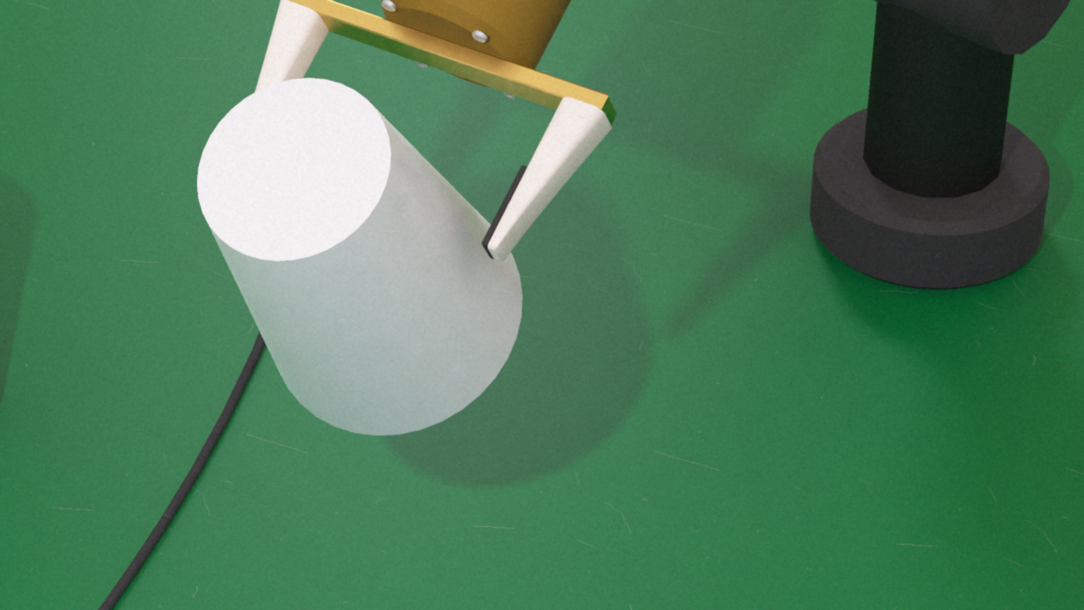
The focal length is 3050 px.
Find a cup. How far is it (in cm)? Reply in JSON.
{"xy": [356, 259], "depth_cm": 92.1}
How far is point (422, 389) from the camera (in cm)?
98.6
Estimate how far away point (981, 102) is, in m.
1.25
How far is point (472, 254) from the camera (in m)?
0.98
